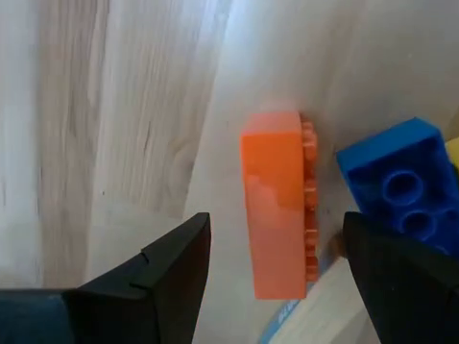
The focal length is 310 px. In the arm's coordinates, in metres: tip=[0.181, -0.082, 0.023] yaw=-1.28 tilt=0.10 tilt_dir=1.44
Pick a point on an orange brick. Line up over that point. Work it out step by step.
Orange brick: at (276, 204)
Where the gripper would land: (276, 228)
Error right in the image ≈ -0.001 m
Error up in the image ≈ 0.012 m
Image right, in the arm's axes = (cos(yaw), sin(yaw)) = (cos(-1.28), sin(-1.28)) = (0.287, -0.958)
Image up, in the arm's axes = (-sin(yaw), cos(yaw)) = (0.958, 0.287)
Move = error right × image right + error up × image up = -0.001 × (0.287, -0.958) + 0.012 × (0.958, 0.287) = (0.011, 0.004) m
New position = tip + move = (0.181, -0.082) + (0.011, 0.004) = (0.192, -0.078) m
Distance to move = √(0.011² + 0.004²) = 0.012 m
Lined up before the move (within 0.02 m)? 0.012 < 0.02, so yes
